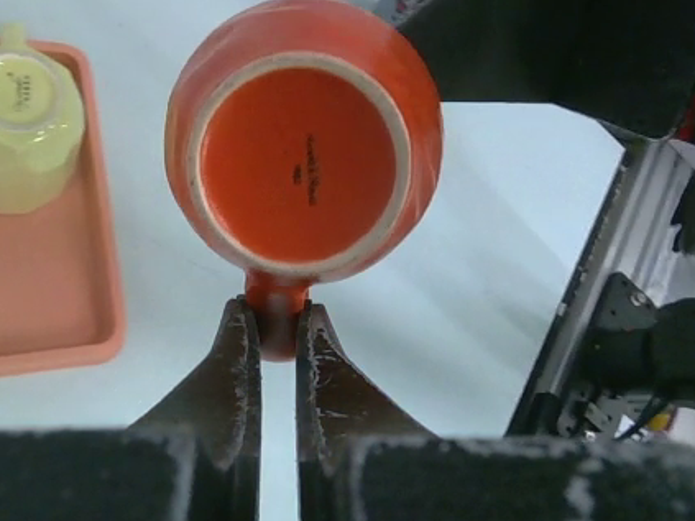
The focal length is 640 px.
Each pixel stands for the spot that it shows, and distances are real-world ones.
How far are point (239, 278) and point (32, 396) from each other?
17.3cm

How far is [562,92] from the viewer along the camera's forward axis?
0.208 meters

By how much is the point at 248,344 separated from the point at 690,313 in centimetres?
55.2

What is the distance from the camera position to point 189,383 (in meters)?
0.095

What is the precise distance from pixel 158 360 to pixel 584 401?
16.05 inches

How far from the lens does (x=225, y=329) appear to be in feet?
0.385

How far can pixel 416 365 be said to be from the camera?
0.571 meters

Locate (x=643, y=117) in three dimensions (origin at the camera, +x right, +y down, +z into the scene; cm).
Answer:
(8.5, -4.1, 19.0)

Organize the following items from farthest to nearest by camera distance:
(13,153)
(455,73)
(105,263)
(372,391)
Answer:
1. (105,263)
2. (13,153)
3. (455,73)
4. (372,391)

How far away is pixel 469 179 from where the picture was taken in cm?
64.9

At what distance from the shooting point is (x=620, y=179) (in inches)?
30.24

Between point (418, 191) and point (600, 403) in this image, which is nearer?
point (418, 191)

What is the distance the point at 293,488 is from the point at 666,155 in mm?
863

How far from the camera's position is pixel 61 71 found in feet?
1.149

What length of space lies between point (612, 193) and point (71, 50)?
59.4 centimetres

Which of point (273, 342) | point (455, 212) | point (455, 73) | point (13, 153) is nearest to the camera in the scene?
point (273, 342)

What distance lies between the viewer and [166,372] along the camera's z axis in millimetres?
463

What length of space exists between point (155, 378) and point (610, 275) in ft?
1.601

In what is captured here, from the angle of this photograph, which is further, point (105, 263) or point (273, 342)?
point (105, 263)

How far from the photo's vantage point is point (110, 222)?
43.5 cm

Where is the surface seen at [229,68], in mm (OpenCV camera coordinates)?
(-19, -30, 99)

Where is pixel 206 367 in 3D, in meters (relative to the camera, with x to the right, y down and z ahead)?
(-0.023, 0.017, 0.101)

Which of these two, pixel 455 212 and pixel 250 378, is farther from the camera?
pixel 455 212
